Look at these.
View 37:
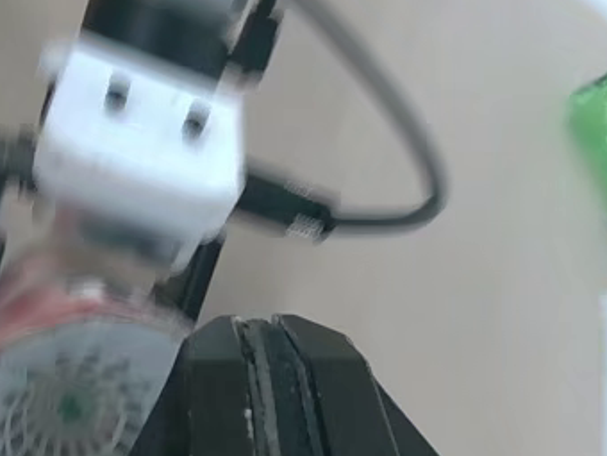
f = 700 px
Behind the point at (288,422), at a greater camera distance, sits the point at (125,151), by 7.4cm.
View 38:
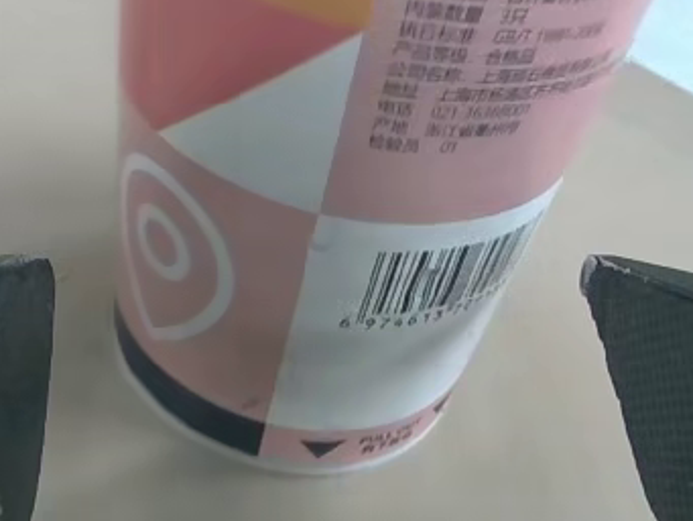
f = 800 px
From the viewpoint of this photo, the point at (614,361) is 10.1cm away.
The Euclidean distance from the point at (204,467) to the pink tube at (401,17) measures 7.5cm.
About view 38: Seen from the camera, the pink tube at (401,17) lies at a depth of 7.1cm.
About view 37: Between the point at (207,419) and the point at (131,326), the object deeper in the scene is the point at (131,326).
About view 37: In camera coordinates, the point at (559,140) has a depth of 53.2cm.
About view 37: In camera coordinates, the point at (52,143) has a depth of 13.7cm.
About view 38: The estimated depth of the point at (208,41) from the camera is 7.9cm.
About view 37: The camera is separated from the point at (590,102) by 54.0cm.
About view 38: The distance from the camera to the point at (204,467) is 11.8cm.
